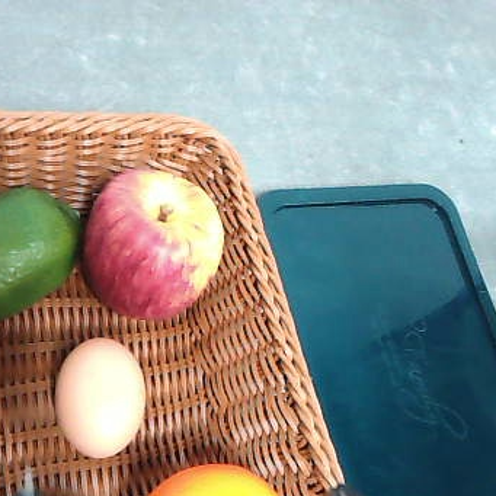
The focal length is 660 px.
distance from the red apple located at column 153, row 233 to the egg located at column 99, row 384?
Approximately 0.076 metres.
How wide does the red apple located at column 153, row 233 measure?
Maybe 0.067 metres.
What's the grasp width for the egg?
0.042 metres, roughly.
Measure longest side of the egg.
It comes to about 0.059 metres.
